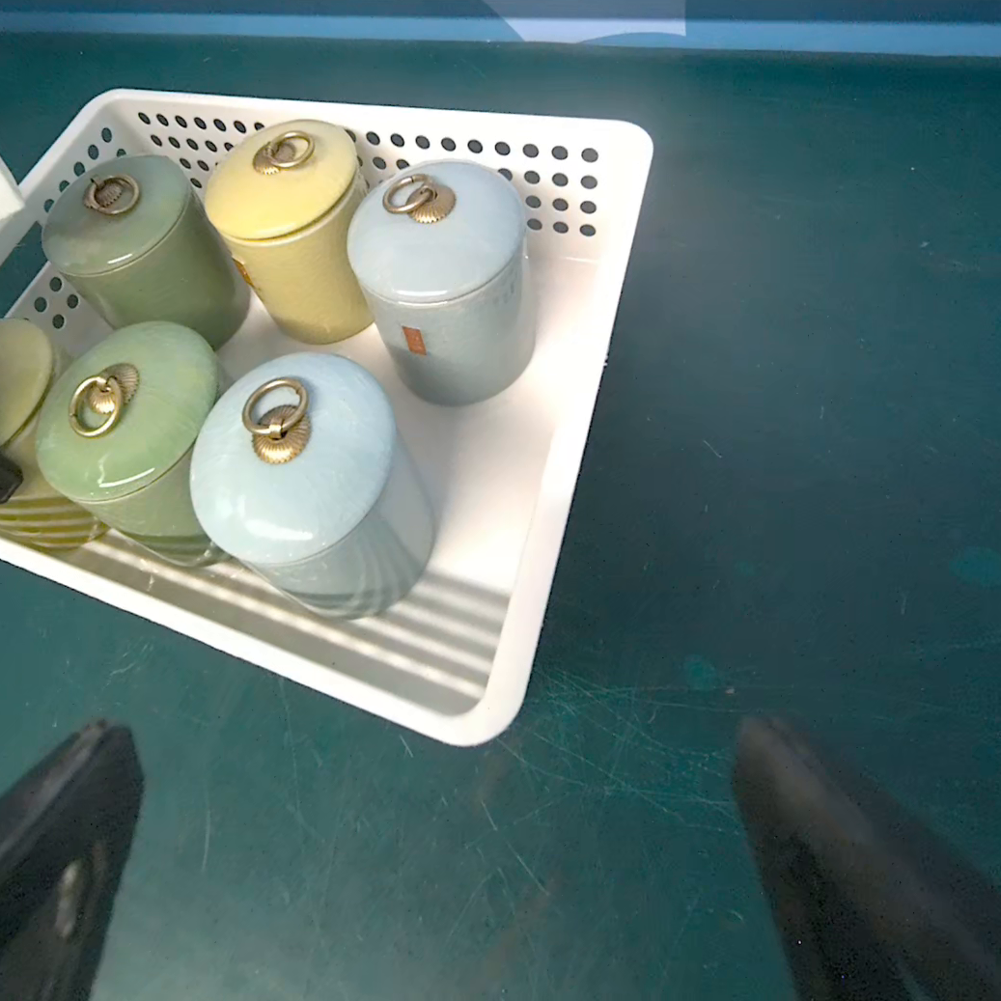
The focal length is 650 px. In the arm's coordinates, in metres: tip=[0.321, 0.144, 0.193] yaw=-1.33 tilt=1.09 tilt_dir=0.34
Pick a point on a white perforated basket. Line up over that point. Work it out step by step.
White perforated basket: at (433, 664)
Spot straight below the gripper: (513, 853)
Gap right in the image: about -0.029 m
Gap up in the image: about 0.065 m
Image right, in the arm's axes = (cos(yaw), sin(yaw)) = (cos(-1.33), sin(-1.33)) = (0.238, -0.971)
Image up, in the arm's axes = (-sin(yaw), cos(yaw)) = (0.971, 0.238)
Move = gap right * image right + gap up * image up = -0.029 * (0.238, -0.971) + 0.065 * (0.971, 0.238) = (0.056, 0.044) m
New position = tip + move = (0.321, 0.144) + (0.056, 0.044) = (0.377, 0.188) m
Distance to move = sqrt(0.056^2 + 0.044^2) = 0.071 m
Lined up before moving (within 0.02 m)? 0.071 >= 0.02, so no
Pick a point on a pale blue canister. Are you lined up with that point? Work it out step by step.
Pale blue canister: at (311, 499)
Spot straight below the gripper: (513, 853)
Gap right in the image: about -0.057 m
Gap up in the image: about 0.093 m
Image right, in the arm's axes = (cos(yaw), sin(yaw)) = (cos(-1.33), sin(-1.33)) = (0.238, -0.971)
Image up, in the arm's axes = (-sin(yaw), cos(yaw)) = (0.971, 0.238)
Move = gap right * image right + gap up * image up = -0.057 * (0.238, -0.971) + 0.093 * (0.971, 0.238) = (0.077, 0.077) m
New position = tip + move = (0.321, 0.144) + (0.077, 0.077) = (0.398, 0.221) m
Distance to move = sqrt(0.077^2 + 0.077^2) = 0.109 m
Lined up (within 0.02 m)? 0.109 >= 0.02, so no
